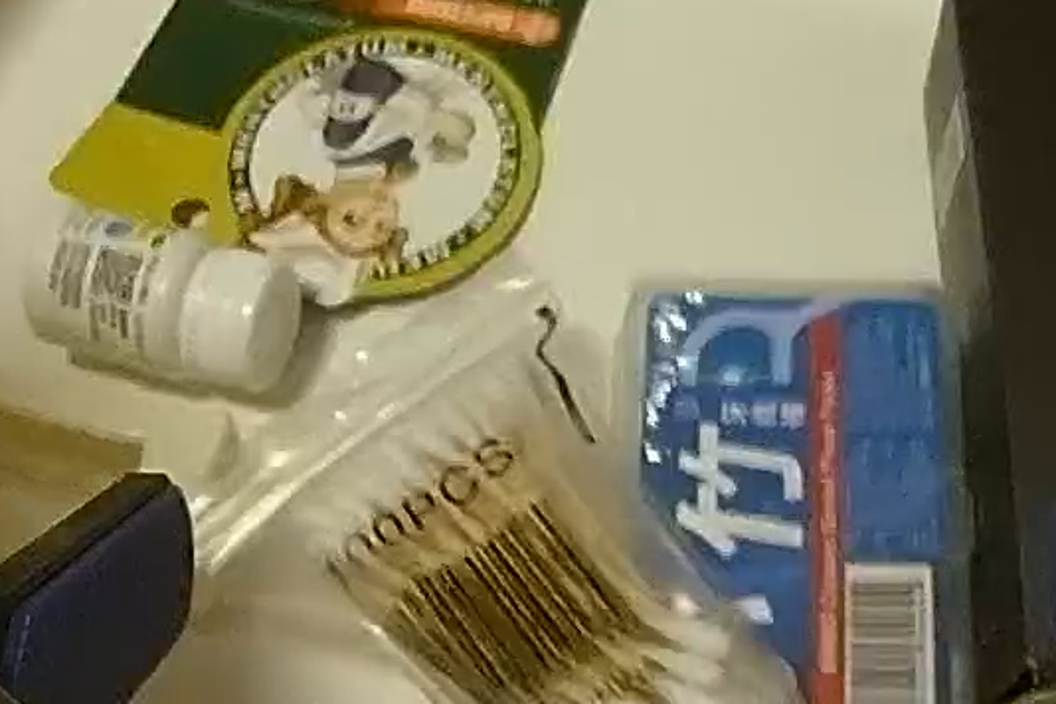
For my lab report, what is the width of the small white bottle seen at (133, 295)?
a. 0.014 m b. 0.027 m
b
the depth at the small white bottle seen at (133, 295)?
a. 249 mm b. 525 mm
a
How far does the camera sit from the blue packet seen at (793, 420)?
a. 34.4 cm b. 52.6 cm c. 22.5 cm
c
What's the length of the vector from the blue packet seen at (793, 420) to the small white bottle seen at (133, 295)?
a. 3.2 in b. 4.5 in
b
